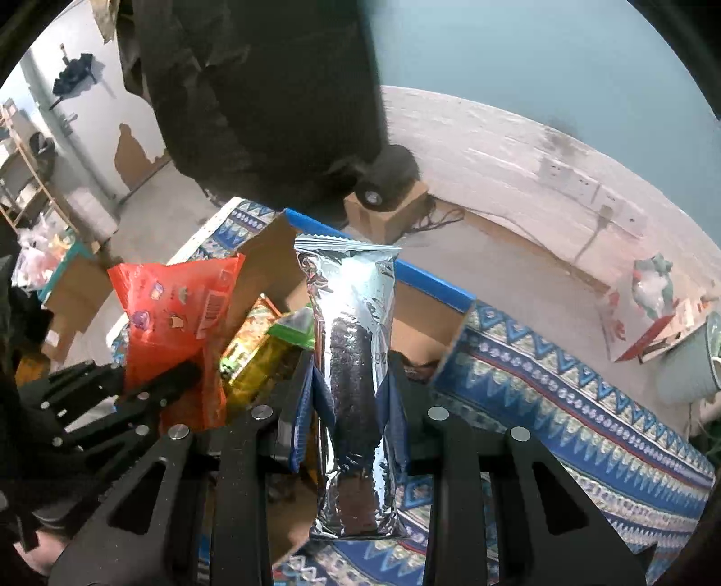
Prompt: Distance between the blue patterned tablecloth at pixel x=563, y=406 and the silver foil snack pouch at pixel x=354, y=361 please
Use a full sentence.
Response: From the blue patterned tablecloth at pixel x=563, y=406 to the silver foil snack pouch at pixel x=354, y=361 it is 28.0cm.

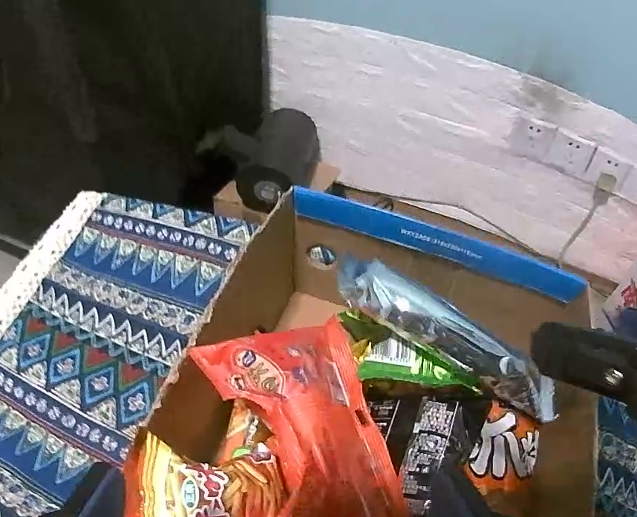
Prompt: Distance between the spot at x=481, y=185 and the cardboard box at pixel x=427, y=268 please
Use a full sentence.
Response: From the spot at x=481, y=185 to the cardboard box at pixel x=427, y=268 it is 67.5cm.

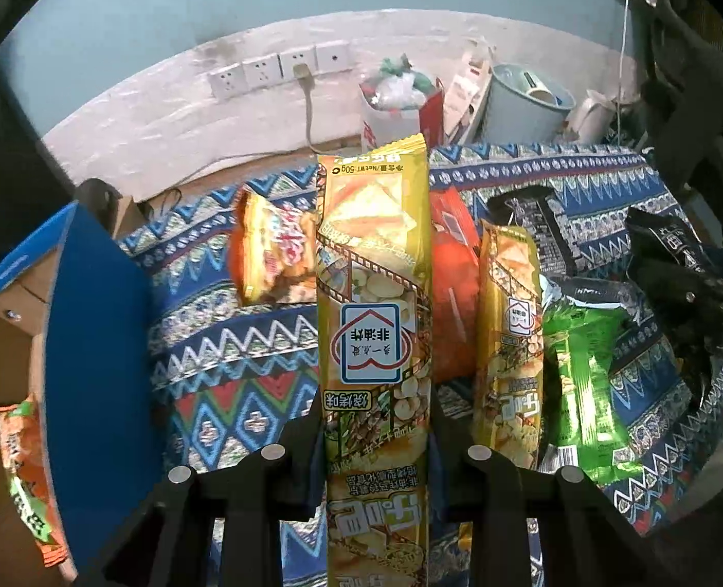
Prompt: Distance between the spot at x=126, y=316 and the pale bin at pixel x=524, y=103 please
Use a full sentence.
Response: From the spot at x=126, y=316 to the pale bin at pixel x=524, y=103 it is 82.7cm.

